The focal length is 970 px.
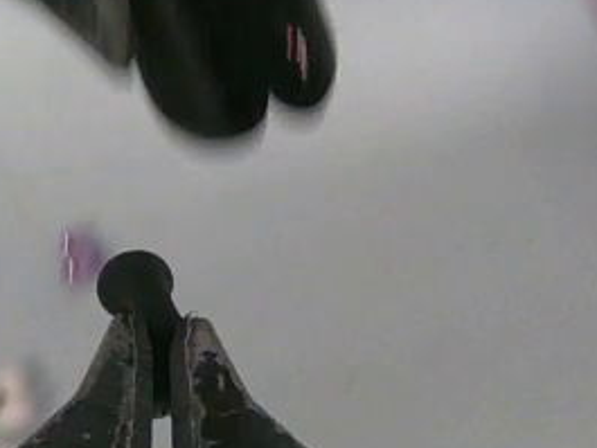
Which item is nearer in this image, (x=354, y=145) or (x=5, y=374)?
(x=5, y=374)

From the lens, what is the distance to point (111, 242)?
0.517 m

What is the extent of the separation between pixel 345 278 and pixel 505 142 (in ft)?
0.462

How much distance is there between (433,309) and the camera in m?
0.548

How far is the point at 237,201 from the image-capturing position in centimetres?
54.5

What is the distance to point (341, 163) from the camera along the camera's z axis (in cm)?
57.2

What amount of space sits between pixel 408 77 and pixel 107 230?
0.214 metres

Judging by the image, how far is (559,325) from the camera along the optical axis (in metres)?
0.563

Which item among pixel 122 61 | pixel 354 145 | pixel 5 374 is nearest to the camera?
pixel 122 61

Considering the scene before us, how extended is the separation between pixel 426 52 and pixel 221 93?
0.402 m

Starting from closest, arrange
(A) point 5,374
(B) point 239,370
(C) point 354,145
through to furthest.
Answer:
1. (A) point 5,374
2. (B) point 239,370
3. (C) point 354,145

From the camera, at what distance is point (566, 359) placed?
1.825ft

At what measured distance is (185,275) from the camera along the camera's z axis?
52.0cm

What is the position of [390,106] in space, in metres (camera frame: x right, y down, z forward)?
(0.053, -0.071, 0.597)

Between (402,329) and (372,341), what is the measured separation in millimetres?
18

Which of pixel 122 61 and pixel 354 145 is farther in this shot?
pixel 354 145

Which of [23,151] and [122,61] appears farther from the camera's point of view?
[23,151]

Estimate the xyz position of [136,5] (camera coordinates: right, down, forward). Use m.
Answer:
(-0.040, -0.053, 0.232)

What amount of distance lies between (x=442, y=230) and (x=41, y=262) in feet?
0.748

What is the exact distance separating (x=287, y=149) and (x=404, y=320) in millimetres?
118

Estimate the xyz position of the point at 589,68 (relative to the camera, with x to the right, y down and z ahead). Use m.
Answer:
(0.182, -0.099, 0.646)

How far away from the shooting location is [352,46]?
23.94 inches

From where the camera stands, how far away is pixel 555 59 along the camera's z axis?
2.105ft
